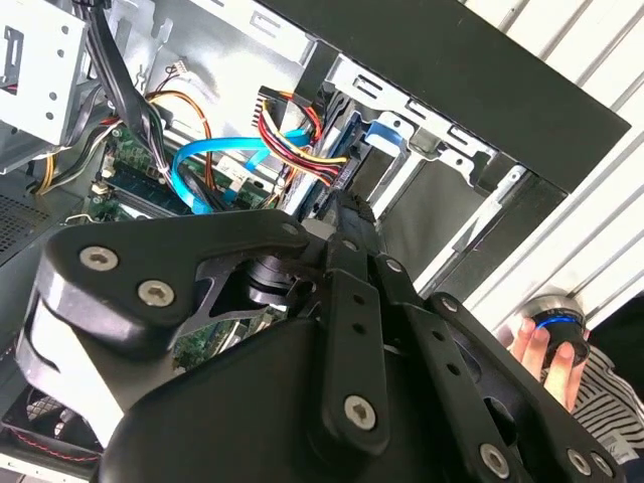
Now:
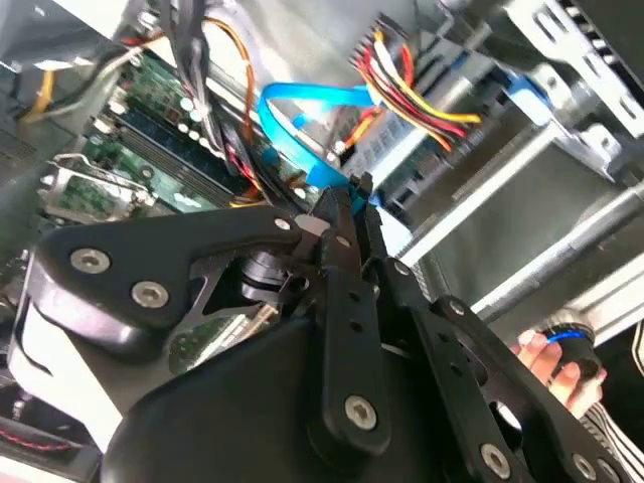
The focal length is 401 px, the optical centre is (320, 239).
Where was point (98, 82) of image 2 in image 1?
[90, 153]
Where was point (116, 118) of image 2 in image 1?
[104, 181]
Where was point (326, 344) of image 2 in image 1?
on the gripper
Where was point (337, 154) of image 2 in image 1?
[282, 189]
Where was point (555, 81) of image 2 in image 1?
[400, 123]
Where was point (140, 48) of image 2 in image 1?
[116, 123]
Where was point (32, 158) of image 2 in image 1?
[46, 223]
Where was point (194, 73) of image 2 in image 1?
[150, 143]
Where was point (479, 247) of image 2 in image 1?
[417, 253]
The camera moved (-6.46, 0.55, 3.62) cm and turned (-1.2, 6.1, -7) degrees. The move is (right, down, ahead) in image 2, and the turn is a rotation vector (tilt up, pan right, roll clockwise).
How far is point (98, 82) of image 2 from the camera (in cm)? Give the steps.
In image 1: (90, 153)
Lens distortion: small
Corrected for the turn = (90, 153) rotated by (1.2, -6.1, 7) degrees = (42, 106)
Parallax in x = 42 - 98 = -56 px
Pixels from centre = 42 - 320 = -278 px
Depth = (focal length × move right - pixels from centre × move ahead) / parallax = (401 × (-6.46) - (-278) × 3.62) / (-56) = (-2590.46 - (-1006.36)) / (-56) = -1584.1 / (-56) = 28.3 cm
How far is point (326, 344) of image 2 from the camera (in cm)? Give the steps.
In image 1: it moves with the camera, so can't triangulate
Estimated depth ≈ 7.4 cm
